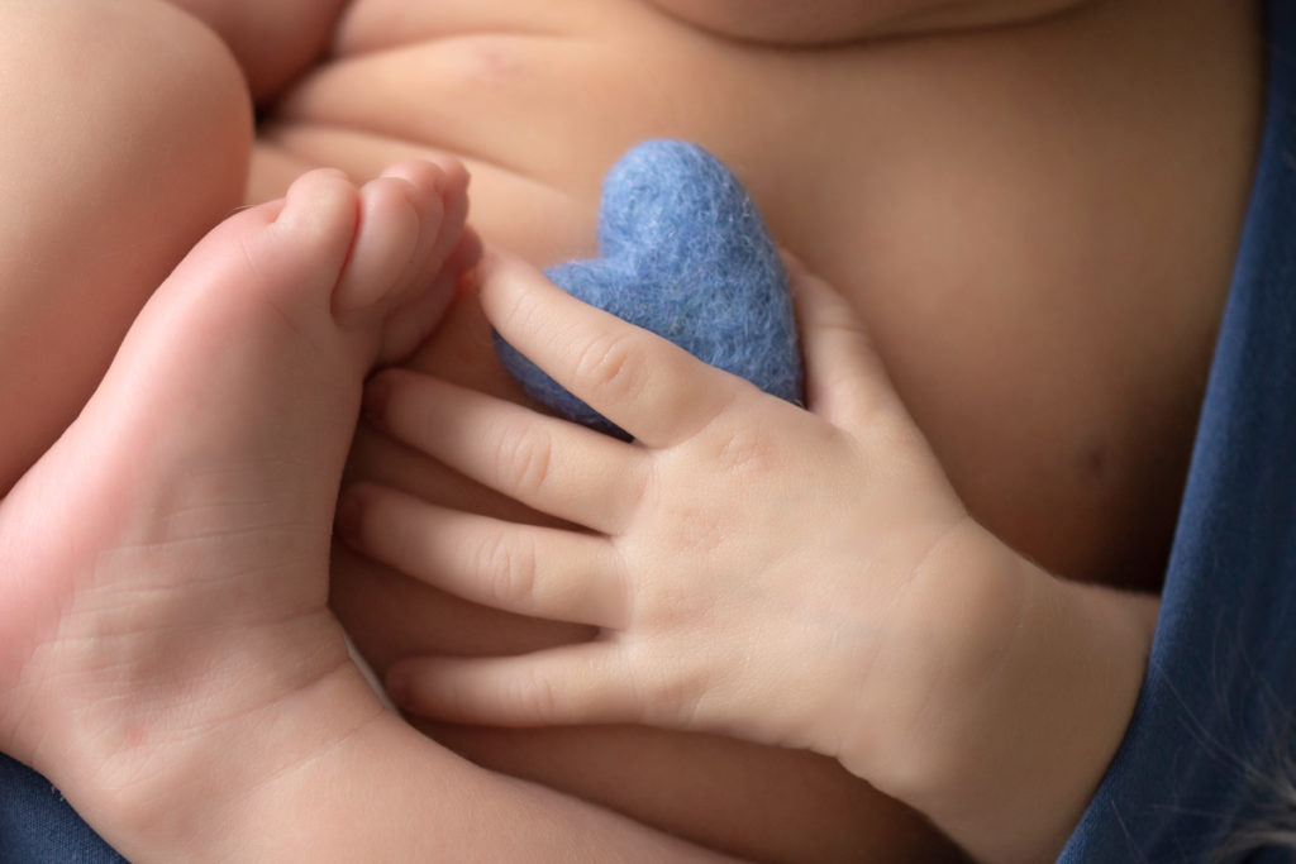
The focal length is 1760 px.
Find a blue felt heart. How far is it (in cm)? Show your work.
Pixel: (681, 275)
Edges: (605, 178), (790, 399)
Span in the image = √((790 - 605)² + (399 - 178)²) = 288 px
Actual span ≈ 2.8 cm
Depth = focal length · actual span / span in the image = 1760 · 2.8 / 288 = 17.1 cm
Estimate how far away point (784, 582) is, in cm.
16.4
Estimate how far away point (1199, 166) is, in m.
0.20
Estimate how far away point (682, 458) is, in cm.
16.6
